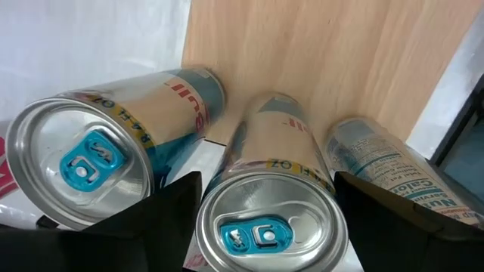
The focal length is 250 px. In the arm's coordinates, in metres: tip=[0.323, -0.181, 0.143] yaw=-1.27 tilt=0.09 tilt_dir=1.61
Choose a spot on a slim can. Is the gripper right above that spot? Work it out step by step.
Slim can: at (98, 138)
Where the gripper would land: (266, 181)
Error right in the image ≈ -0.055 m
Error up in the image ≈ 0.028 m
Image right, in the arm's axes = (cos(yaw), sin(yaw)) = (cos(-1.27), sin(-1.27)) = (0.296, -0.955)
Image up, in the arm's axes = (-sin(yaw), cos(yaw)) = (0.955, 0.296)
Move = error right * image right + error up * image up = -0.055 * (0.296, -0.955) + 0.028 * (0.955, 0.296) = (0.010, 0.061) m
New position = tip + move = (0.323, -0.181) + (0.010, 0.061) = (0.333, -0.120) m
Distance to move = sqrt(0.010^2 + 0.061^2) = 0.062 m
Lined up (within 0.02 m)? 0.062 >= 0.02, so no
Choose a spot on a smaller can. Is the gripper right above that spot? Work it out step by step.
Smaller can: at (365, 152)
Where the gripper would land: (266, 181)
Error right in the image ≈ 0.061 m
Error up in the image ≈ -0.004 m
Image right, in the arm's axes = (cos(yaw), sin(yaw)) = (cos(-1.27), sin(-1.27)) = (0.296, -0.955)
Image up, in the arm's axes = (-sin(yaw), cos(yaw)) = (0.955, 0.296)
Move = error right * image right + error up * image up = 0.061 * (0.296, -0.955) + (-0.004) * (0.955, 0.296) = (0.014, -0.059) m
New position = tip + move = (0.323, -0.181) + (0.014, -0.059) = (0.337, -0.240) m
Distance to move = sqrt(0.014^2 + (-0.059)^2) = 0.061 m
Lined up (within 0.02 m)? 0.061 >= 0.02, so no
